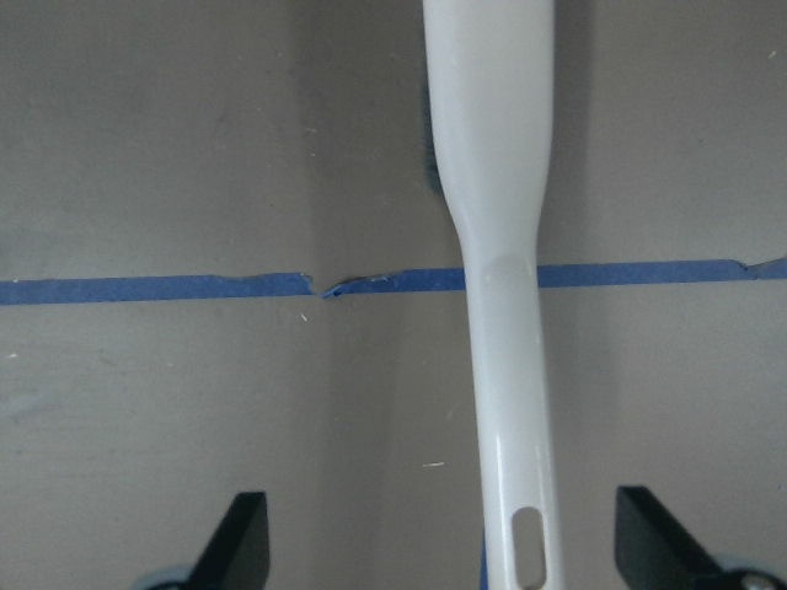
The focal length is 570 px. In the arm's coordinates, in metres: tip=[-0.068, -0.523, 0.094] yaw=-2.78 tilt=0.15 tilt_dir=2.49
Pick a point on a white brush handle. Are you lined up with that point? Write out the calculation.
White brush handle: at (487, 48)
Spot straight below the gripper: (405, 378)
Error right in the picture ≈ 0.020 m
Error up in the picture ≈ 0.127 m
Picture right, in the arm's axes = (cos(yaw), sin(yaw)) = (cos(-2.78), sin(-2.78)) = (-0.935, -0.354)
Picture up, in the arm's axes = (-sin(yaw), cos(yaw)) = (0.354, -0.935)
Move = error right * picture right + error up * picture up = 0.020 * (-0.935, -0.354) + 0.127 * (0.354, -0.935) = (0.026, -0.126) m
Goal = tip + move = (-0.068, -0.523) + (0.026, -0.126) = (-0.042, -0.649) m
Distance to move = sqrt(0.026^2 + (-0.126)^2) = 0.129 m
Lined up (within 0.02 m)? 0.129 >= 0.02, so no
